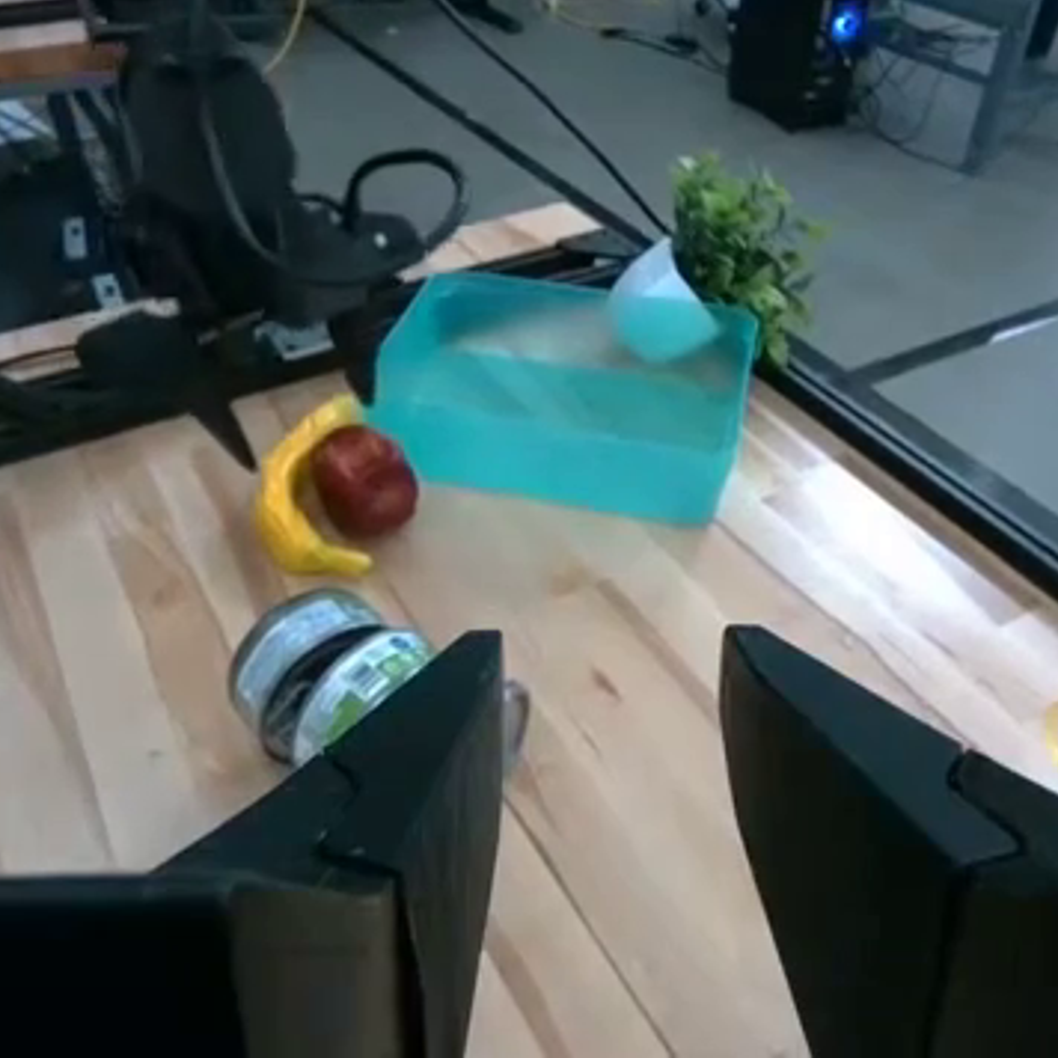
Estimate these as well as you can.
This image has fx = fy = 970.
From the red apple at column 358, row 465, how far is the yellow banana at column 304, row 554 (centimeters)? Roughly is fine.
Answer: 6 centimeters
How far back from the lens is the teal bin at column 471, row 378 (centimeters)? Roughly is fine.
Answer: 76 centimeters
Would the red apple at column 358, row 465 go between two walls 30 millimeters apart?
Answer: no
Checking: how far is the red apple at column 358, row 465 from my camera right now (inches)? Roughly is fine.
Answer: 23 inches
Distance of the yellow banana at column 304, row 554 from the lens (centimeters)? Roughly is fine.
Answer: 59 centimeters
